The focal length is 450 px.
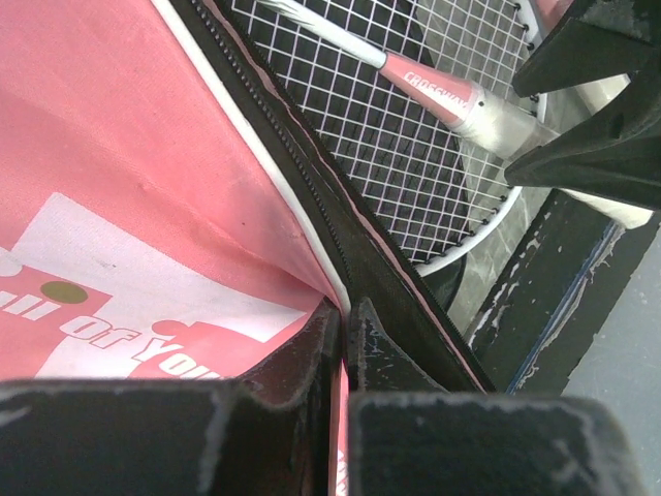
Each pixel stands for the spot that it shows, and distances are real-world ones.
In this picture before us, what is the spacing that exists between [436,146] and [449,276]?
76mm

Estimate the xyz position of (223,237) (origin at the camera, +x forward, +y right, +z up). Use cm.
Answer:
(16.3, -3.8, 0.4)

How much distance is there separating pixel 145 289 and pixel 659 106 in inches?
7.47

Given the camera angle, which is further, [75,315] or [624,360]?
[624,360]

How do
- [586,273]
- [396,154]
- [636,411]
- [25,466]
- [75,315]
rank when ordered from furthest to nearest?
[636,411] → [586,273] → [396,154] → [75,315] → [25,466]

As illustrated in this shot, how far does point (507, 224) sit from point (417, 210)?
0.078 metres

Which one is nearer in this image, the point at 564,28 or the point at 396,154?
the point at 564,28

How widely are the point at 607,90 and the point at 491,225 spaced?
10.2 centimetres

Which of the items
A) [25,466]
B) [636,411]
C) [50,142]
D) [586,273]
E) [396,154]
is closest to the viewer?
[25,466]

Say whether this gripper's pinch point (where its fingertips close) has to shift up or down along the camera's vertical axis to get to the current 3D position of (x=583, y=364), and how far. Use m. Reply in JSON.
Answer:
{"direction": "down", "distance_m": 0.076}

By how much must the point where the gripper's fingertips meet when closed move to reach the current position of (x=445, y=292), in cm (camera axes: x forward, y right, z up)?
(11.1, 6.2, -0.8)

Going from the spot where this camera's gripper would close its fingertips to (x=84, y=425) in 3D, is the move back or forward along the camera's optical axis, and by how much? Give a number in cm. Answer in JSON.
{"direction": "back", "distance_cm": 11.5}

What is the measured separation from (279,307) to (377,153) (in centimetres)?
10.1

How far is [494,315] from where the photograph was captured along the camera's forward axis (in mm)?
298

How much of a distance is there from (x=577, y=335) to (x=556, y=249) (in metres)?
0.080

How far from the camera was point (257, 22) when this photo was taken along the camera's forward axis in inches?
7.65

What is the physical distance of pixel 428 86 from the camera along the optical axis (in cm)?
19.2

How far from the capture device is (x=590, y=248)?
31.2cm

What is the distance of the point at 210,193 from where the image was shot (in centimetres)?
15.4

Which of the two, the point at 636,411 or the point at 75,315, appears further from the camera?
the point at 636,411

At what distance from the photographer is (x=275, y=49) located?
19.7 cm

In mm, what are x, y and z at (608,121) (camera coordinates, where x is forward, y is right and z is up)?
(152, 101, 46)

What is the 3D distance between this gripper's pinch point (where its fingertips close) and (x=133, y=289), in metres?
0.090

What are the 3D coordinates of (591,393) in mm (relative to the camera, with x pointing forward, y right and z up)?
(358, 222, -123)

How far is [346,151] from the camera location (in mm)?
221

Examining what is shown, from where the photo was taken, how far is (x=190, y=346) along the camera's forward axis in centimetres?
18.8

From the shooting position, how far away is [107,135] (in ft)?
0.517
